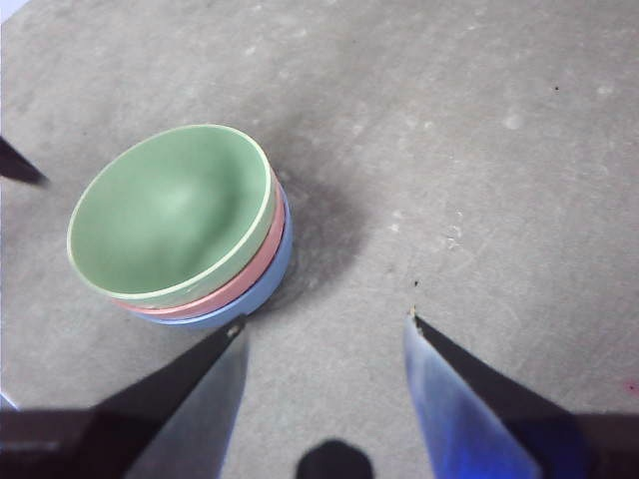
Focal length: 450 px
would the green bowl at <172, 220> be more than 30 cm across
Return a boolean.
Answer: False
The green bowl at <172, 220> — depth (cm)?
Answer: 40.1 cm.
